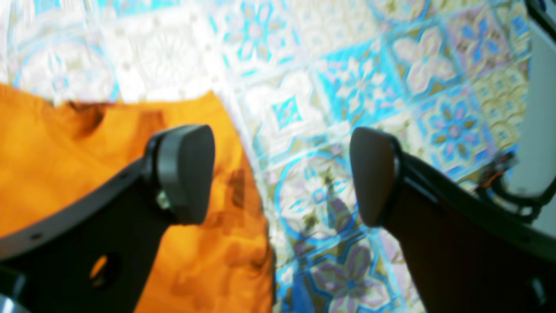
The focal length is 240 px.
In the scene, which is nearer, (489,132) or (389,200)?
(389,200)

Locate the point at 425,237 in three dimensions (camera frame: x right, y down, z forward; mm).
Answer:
(41, 22, 66)

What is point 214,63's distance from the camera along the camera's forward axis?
0.23 m

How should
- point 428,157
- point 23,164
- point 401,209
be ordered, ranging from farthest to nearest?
point 428,157
point 23,164
point 401,209

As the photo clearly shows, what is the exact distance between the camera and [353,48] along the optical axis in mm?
266

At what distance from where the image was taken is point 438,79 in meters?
0.29

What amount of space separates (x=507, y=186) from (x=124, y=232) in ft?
1.28

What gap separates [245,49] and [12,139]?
0.21m

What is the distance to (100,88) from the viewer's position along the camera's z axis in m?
0.21

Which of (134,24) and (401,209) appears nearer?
(401,209)

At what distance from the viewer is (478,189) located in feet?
0.91

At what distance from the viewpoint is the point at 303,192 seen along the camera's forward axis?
0.765ft

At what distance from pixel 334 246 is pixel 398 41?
24.6cm

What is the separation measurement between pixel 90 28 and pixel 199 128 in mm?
212

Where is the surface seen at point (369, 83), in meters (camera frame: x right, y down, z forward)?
(0.103, -0.083, 0.265)

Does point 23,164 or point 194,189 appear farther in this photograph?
point 23,164

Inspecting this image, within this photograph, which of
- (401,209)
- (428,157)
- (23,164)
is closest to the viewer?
(401,209)

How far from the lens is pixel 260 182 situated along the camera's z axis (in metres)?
0.23

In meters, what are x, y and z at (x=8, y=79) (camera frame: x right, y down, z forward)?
(-0.222, -0.065, 0.192)

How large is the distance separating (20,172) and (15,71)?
3.35 inches

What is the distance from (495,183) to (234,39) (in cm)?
33.6

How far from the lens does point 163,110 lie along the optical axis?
21.2 centimetres

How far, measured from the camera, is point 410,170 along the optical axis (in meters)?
0.07
